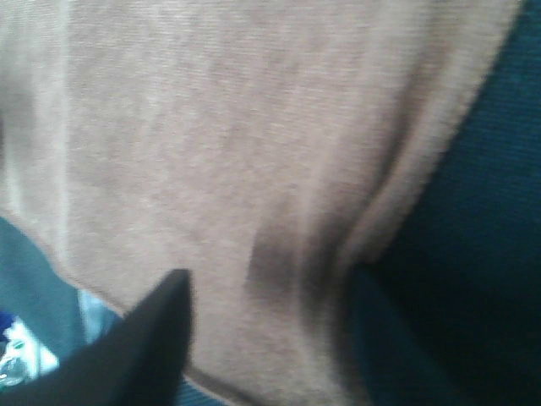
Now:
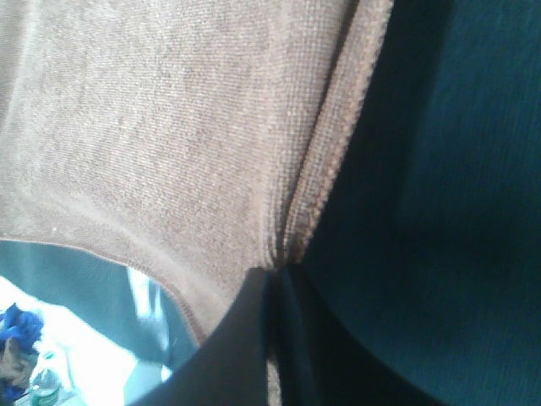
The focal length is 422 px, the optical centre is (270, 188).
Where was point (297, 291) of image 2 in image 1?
on the gripper
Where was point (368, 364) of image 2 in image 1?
on the gripper
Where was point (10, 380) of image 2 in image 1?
out of view
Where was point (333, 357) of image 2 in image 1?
on the gripper
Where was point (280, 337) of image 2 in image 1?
on the gripper
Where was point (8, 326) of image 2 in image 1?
out of view
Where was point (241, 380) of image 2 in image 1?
on the gripper
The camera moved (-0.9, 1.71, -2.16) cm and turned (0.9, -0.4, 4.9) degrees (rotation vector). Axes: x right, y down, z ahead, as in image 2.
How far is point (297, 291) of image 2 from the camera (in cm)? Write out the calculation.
In image 1: it moves with the camera, so can't triangulate
Estimated depth ≈ 9.9 cm
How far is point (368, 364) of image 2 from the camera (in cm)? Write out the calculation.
In image 1: it moves with the camera, so can't triangulate
Estimated depth ≈ 7.2 cm
